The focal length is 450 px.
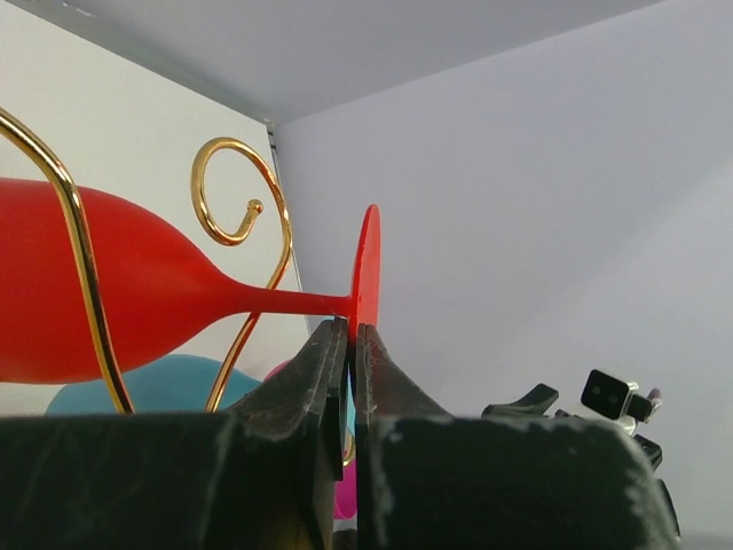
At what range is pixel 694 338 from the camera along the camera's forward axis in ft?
2.621

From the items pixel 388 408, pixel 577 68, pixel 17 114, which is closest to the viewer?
pixel 388 408

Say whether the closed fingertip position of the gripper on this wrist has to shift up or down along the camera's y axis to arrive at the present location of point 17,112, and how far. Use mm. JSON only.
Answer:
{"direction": "up", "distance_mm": 178}

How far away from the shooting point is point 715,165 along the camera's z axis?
75.9 centimetres

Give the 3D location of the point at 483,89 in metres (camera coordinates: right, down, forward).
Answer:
(0.212, -0.358, 0.843)

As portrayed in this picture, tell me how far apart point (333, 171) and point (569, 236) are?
48.5 cm

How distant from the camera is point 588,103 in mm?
797

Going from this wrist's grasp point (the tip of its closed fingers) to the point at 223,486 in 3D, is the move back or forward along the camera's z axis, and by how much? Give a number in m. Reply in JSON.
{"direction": "back", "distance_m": 0.114}

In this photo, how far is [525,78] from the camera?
0.820 m

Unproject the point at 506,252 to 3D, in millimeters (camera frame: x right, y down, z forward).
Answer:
(260, -51, 864)

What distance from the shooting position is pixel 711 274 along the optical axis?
2.561 ft

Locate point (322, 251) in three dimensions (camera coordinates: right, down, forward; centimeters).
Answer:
(-10.5, -5.9, 95.8)

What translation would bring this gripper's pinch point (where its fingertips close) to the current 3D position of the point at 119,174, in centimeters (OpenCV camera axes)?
(-29.6, -14.1, 38.1)

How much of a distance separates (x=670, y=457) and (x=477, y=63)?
82.6 cm

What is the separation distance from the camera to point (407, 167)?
0.900 m

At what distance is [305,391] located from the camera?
0.086 meters

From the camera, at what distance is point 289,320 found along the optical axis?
2.748 feet

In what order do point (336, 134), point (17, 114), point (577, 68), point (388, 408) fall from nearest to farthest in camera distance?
point (388, 408) → point (17, 114) → point (577, 68) → point (336, 134)

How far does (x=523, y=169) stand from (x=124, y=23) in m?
0.670

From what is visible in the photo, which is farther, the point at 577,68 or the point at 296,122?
the point at 296,122

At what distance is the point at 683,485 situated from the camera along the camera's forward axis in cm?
83.7

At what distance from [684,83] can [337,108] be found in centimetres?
62.8

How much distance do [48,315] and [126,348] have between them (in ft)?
0.084

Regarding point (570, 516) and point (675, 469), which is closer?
point (570, 516)

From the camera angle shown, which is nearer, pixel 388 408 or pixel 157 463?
pixel 157 463

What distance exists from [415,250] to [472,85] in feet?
1.091

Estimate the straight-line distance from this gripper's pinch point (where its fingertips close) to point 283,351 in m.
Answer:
0.678
